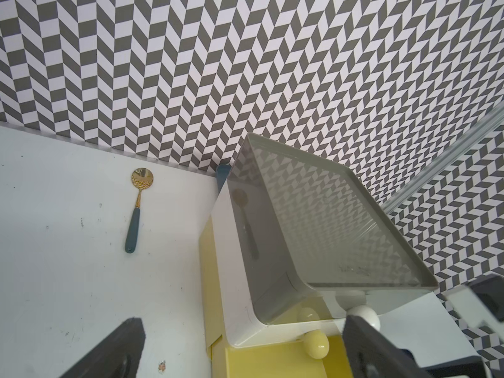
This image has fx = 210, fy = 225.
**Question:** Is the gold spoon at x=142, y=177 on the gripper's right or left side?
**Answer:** Left, no doubt.

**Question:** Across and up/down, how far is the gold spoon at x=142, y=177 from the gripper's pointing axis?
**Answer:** Shift 185 millimetres to the left and 66 millimetres down.

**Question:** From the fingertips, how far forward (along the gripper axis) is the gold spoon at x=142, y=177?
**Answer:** Approx. 343 millimetres.

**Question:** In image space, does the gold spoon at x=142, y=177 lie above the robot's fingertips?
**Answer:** Yes.

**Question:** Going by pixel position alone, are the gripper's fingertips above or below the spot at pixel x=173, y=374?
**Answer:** In the photo, the gripper's fingertips are above the spot at pixel x=173, y=374.

